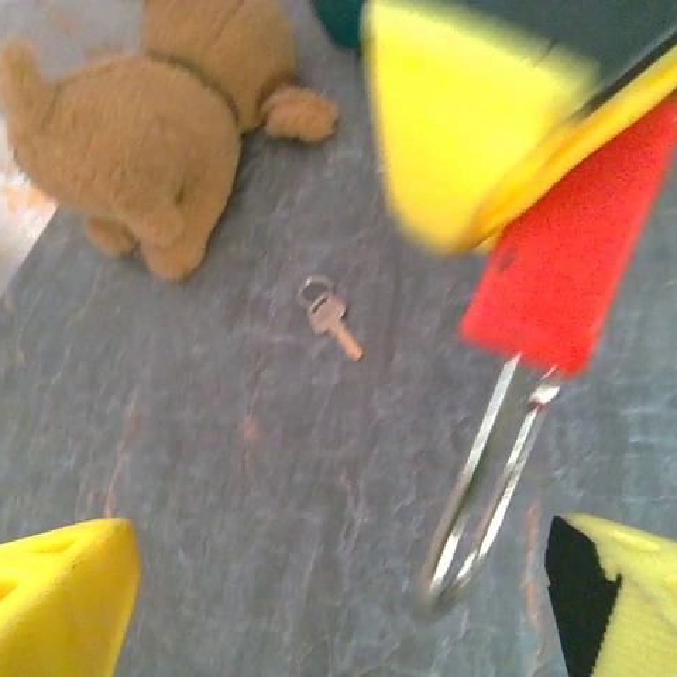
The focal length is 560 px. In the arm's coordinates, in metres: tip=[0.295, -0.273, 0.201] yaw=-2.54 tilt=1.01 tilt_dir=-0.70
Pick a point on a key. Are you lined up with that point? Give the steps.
Key: at (326, 310)
Spot straight below the gripper: (510, 604)
Offset right in the image ≈ -0.086 m
Offset up in the image ≈ 0.170 m
Image right, in the arm's axes = (cos(yaw), sin(yaw)) = (cos(-2.54), sin(-2.54)) = (-0.824, -0.566)
Image up, in the arm's axes = (-sin(yaw), cos(yaw)) = (0.566, -0.824)
Move = offset right × image right + offset up × image up = -0.086 × (-0.824, -0.566) + 0.170 × (0.566, -0.824) = (0.167, -0.091) m
New position = tip + move = (0.295, -0.273) + (0.167, -0.091) = (0.462, -0.364) m
Distance to move = √(0.167² + (-0.091)²) = 0.190 m
Lined up (within 0.02 m)? 0.190 ≥ 0.02, so no
